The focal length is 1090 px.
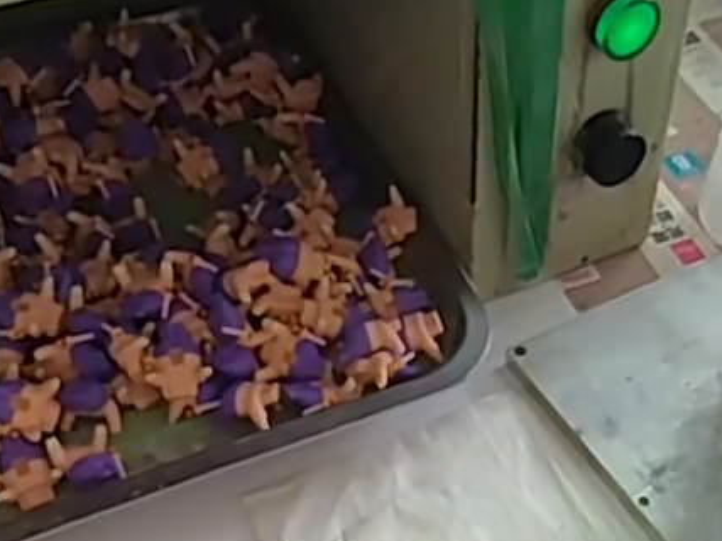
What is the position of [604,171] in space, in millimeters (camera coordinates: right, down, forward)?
(110, -45, 488)

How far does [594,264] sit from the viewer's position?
1.814 ft

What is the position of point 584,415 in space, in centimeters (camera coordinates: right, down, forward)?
(9.9, 6.4, 47.1)

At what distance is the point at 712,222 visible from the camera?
1.842ft

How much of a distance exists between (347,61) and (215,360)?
0.230 m

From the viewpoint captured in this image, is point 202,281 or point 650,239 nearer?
point 202,281

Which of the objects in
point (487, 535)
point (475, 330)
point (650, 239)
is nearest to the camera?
point (487, 535)

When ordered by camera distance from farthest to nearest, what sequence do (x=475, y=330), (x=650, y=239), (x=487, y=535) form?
(x=650, y=239)
(x=475, y=330)
(x=487, y=535)

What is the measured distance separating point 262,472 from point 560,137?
0.196 meters

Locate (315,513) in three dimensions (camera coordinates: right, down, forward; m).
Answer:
(-0.019, 0.102, 0.452)

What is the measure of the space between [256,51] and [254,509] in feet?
0.909

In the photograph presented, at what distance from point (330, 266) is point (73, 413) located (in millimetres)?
131

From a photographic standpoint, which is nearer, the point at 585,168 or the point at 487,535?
the point at 487,535

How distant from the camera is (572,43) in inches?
17.74

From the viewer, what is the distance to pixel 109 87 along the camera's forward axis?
2.008ft

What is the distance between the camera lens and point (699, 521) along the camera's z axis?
423 millimetres

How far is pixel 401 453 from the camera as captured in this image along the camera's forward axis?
471mm

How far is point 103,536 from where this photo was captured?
1.526ft

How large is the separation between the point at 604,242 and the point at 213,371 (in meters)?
0.211

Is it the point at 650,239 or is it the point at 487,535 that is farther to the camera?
the point at 650,239

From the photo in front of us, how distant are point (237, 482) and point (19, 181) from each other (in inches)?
8.01

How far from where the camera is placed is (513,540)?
43.7 centimetres

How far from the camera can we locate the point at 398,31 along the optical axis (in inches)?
24.42
